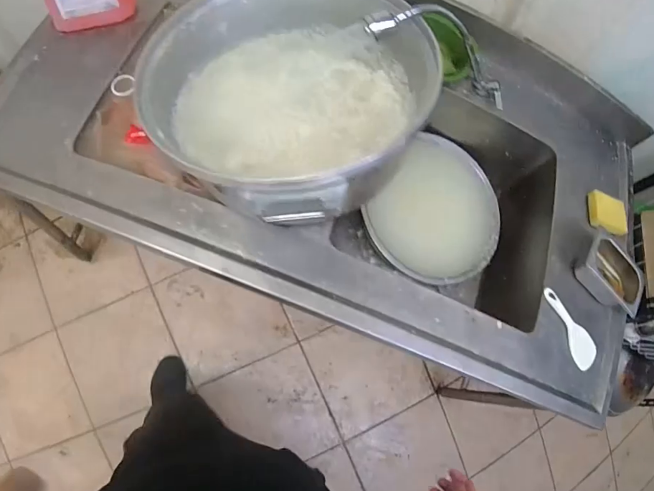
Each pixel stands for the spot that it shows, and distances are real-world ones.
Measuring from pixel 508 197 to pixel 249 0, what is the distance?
0.818 m

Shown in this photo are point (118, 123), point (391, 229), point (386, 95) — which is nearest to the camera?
point (118, 123)

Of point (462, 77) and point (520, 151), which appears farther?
point (520, 151)

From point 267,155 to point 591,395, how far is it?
819 millimetres

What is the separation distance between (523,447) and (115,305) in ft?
5.682

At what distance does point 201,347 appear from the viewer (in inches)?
57.96

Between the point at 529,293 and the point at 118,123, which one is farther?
the point at 529,293

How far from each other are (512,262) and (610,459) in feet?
4.826

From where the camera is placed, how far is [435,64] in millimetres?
631

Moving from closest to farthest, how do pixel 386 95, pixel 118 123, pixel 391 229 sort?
pixel 118 123 < pixel 386 95 < pixel 391 229

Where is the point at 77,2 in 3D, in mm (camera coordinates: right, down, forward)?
(-481, -530, 712)

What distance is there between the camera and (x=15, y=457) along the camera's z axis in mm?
1212

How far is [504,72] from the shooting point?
95.4cm

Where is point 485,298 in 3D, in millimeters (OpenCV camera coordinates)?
(407, 124, 1071)

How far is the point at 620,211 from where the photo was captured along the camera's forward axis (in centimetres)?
92.0

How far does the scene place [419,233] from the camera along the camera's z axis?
3.224 ft

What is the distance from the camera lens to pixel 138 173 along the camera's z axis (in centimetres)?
75.0

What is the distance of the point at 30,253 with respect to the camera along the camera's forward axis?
1444 mm

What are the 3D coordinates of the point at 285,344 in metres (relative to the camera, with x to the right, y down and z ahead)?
(-0.144, 0.355, 1.551)

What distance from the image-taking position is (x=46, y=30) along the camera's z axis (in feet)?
2.541

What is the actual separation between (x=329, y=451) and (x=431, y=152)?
42.08 inches

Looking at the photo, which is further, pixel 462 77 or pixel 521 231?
pixel 521 231

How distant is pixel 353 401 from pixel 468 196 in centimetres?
87.1
